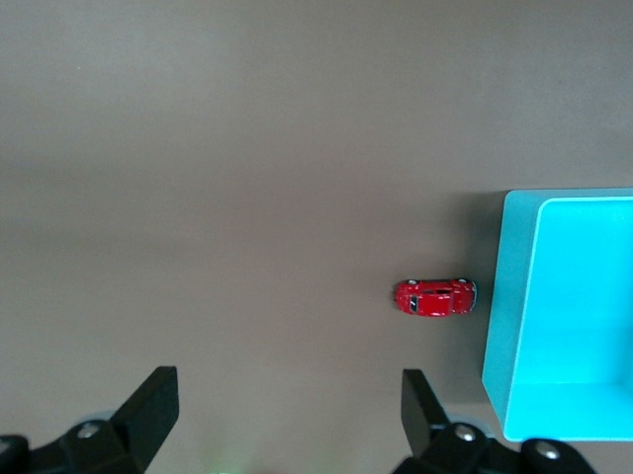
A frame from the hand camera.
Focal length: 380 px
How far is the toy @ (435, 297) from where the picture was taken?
About 20.0 inches from the camera.

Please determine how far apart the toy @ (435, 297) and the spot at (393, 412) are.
Roughly 8.8 inches in a straight line.

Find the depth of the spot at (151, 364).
23.0 inches or so.

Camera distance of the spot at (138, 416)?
The depth is 4.6 inches.

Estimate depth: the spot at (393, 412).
Depth: 23.9 inches.

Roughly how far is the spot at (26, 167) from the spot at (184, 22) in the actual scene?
My estimate is 11.1 inches.

